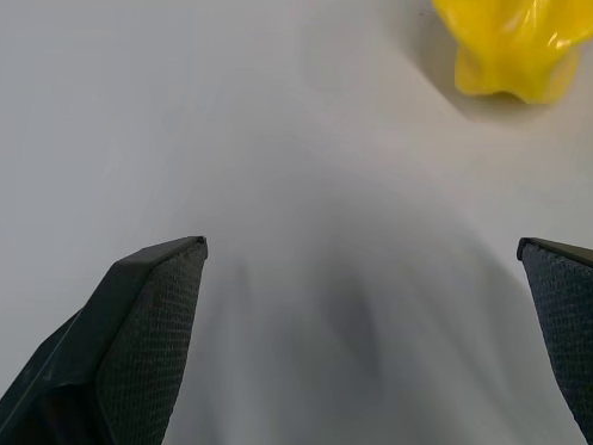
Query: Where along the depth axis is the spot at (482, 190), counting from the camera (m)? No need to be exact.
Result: 0.15 meters
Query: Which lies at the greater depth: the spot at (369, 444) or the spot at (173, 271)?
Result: the spot at (369, 444)
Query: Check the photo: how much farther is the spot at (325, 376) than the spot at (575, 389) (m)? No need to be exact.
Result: 0.04 meters
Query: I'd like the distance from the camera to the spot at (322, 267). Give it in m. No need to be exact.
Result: 0.14 meters
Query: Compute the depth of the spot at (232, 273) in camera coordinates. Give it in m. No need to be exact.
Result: 0.14 meters
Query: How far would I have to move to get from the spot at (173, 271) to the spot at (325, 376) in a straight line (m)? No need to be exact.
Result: 0.05 meters
